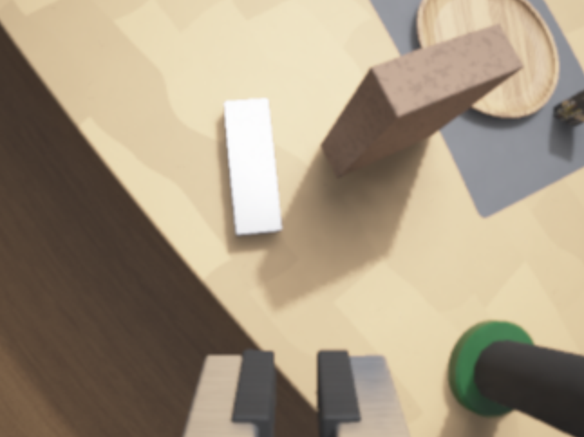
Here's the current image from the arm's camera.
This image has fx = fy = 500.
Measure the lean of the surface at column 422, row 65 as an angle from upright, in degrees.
~90 degrees
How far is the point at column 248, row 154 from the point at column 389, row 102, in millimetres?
~159 millimetres
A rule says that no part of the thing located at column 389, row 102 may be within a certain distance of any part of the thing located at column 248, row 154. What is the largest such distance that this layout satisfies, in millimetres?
~43 millimetres
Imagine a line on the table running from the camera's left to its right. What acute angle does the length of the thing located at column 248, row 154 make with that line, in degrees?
~84 degrees
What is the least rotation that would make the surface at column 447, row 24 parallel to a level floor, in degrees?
~0 degrees
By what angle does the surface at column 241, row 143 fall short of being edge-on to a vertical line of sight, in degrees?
~90 degrees
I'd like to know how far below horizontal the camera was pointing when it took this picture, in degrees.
~79 degrees
